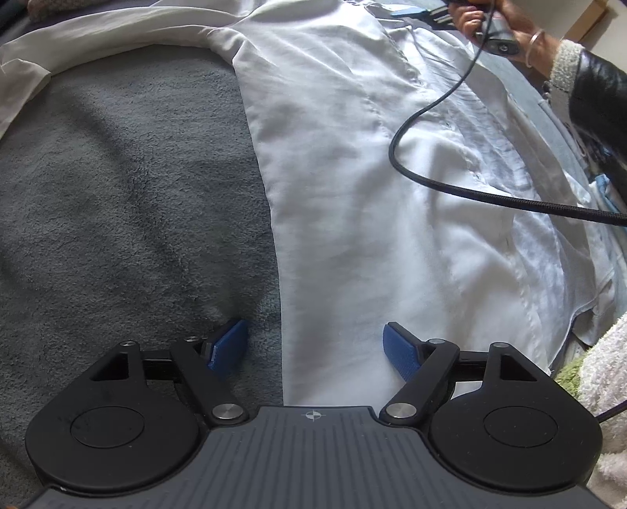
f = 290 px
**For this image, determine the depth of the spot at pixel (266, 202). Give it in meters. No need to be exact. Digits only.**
0.16

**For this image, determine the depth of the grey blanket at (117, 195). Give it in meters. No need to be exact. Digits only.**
0.13

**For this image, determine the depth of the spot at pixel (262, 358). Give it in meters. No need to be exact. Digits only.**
0.13

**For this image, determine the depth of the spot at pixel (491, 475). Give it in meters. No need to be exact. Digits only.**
0.04

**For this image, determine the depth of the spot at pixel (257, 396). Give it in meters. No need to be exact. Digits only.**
0.12

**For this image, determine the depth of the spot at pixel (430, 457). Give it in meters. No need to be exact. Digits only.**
0.05

